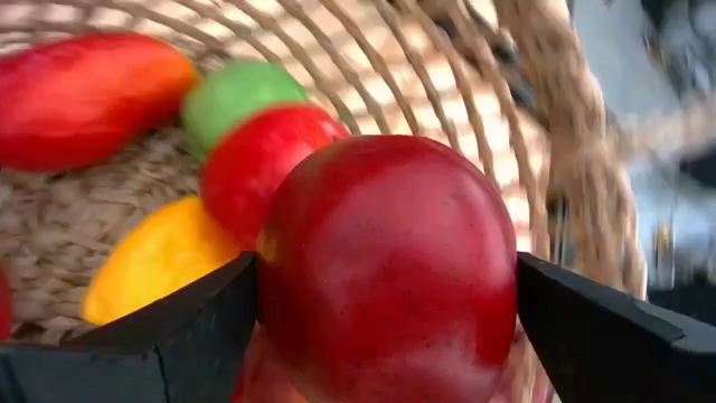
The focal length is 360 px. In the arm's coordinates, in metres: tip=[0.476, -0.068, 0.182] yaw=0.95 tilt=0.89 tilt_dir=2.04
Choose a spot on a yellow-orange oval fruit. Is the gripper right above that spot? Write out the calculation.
Yellow-orange oval fruit: at (157, 260)
Spot straight below the gripper: (390, 265)
Error right in the picture ≈ -0.060 m
Error up in the picture ≈ 0.016 m
Picture right, in the arm's axes = (cos(yaw), sin(yaw)) = (cos(0.95), sin(0.95)) = (0.582, 0.813)
Picture up, in the arm's axes = (-sin(yaw), cos(yaw)) = (-0.813, 0.582)
Move = error right · picture right + error up · picture up = -0.060 · (0.582, 0.813) + 0.016 · (-0.813, 0.582) = (-0.048, -0.039) m
Goal = tip + move = (0.476, -0.068) + (-0.048, -0.039) = (0.428, -0.107) m
Distance to move = √((-0.048)² + (-0.039)²) = 0.062 m
Lined up (within 0.02 m)? 0.062 ≥ 0.02, so no
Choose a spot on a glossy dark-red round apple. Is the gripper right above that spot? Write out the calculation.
Glossy dark-red round apple: at (387, 269)
Spot straight below the gripper: (390, 265)
Error right in the picture ≈ -0.016 m
Error up in the picture ≈ -0.008 m
Picture right, in the arm's axes = (cos(yaw), sin(yaw)) = (cos(0.95), sin(0.95)) = (0.582, 0.813)
Picture up, in the arm's axes = (-sin(yaw), cos(yaw)) = (-0.813, 0.582)
Move = error right · picture right + error up · picture up = -0.016 · (0.582, 0.813) + (-0.008) · (-0.813, 0.582) = (-0.003, -0.018) m
Goal = tip + move = (0.476, -0.068) + (-0.003, -0.018) = (0.473, -0.086) m
Distance to move = √((-0.003)² + (-0.018)²) = 0.018 m
Lined up (within 0.02 m)? 0.018 < 0.02, so yes
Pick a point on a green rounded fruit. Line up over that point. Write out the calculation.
Green rounded fruit: at (237, 95)
Spot straight below the gripper: (390, 265)
Error right in the picture ≈ -0.038 m
Error up in the picture ≈ 0.110 m
Picture right, in the arm's axes = (cos(yaw), sin(yaw)) = (cos(0.95), sin(0.95)) = (0.582, 0.813)
Picture up, in the arm's axes = (-sin(yaw), cos(yaw)) = (-0.813, 0.582)
Move = error right · picture right + error up · picture up = -0.038 · (0.582, 0.813) + 0.110 · (-0.813, 0.582) = (-0.112, 0.033) m
Goal = tip + move = (0.476, -0.068) + (-0.112, 0.033) = (0.364, -0.035) m
Distance to move = √((-0.112)² + 0.033²) = 0.117 m
Lined up before the move (within 0.02 m)? 0.117 ≥ 0.02, so no
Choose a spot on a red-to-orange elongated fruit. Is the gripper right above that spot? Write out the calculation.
Red-to-orange elongated fruit: at (83, 95)
Spot straight below the gripper: (390, 265)
Error right in the picture ≈ -0.109 m
Error up in the picture ≈ 0.094 m
Picture right, in the arm's axes = (cos(yaw), sin(yaw)) = (cos(0.95), sin(0.95)) = (0.582, 0.813)
Picture up, in the arm's axes = (-sin(yaw), cos(yaw)) = (-0.813, 0.582)
Move = error right · picture right + error up · picture up = -0.109 · (0.582, 0.813) + 0.094 · (-0.813, 0.582) = (-0.140, -0.034) m
Goal = tip + move = (0.476, -0.068) + (-0.140, -0.034) = (0.336, -0.102) m
Distance to move = √((-0.140)² + (-0.034)²) = 0.144 m
Lined up (within 0.02 m)? 0.144 ≥ 0.02, so no
